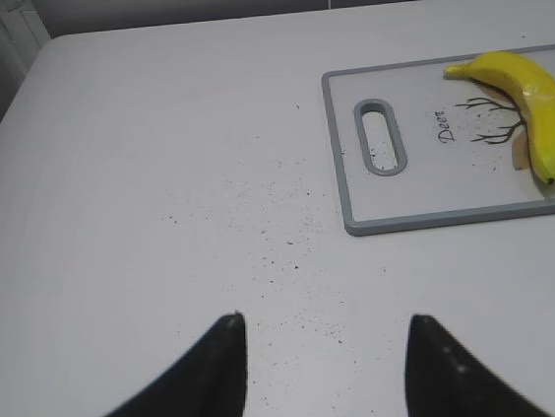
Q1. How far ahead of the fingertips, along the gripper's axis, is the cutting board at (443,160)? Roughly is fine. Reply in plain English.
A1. 34 cm more.

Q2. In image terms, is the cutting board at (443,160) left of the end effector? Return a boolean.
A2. false

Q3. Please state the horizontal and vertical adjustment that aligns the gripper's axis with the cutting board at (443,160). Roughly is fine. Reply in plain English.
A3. Move the gripper 11 cm to the right and 3 cm down.

